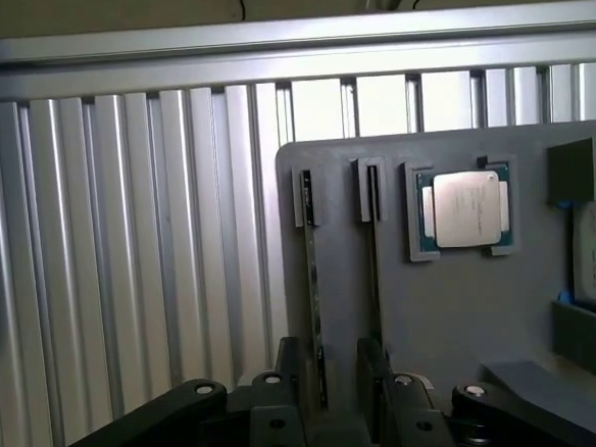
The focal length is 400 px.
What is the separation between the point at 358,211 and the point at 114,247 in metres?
0.15

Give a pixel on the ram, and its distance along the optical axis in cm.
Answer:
(316, 292), 24.1 cm

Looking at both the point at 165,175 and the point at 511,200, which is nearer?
the point at 511,200

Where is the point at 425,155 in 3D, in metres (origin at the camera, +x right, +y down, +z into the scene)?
(0.076, -0.040, 0.240)

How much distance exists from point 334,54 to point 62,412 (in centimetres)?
28.4

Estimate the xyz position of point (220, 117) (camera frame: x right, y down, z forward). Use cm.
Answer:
(-4.8, -6.6, 25.1)

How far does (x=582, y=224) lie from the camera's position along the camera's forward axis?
0.746ft

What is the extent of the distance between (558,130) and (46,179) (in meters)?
0.32

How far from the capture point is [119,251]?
0.823ft

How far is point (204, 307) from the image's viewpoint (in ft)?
0.82

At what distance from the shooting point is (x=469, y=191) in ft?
0.74

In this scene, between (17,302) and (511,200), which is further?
(17,302)

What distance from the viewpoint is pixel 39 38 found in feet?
0.81

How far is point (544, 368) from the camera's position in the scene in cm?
23.5

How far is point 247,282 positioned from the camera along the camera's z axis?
25.1 cm

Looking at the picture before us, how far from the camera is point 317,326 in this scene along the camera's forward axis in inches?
9.35

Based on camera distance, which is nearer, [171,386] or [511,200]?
[511,200]

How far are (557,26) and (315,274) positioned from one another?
21.0cm
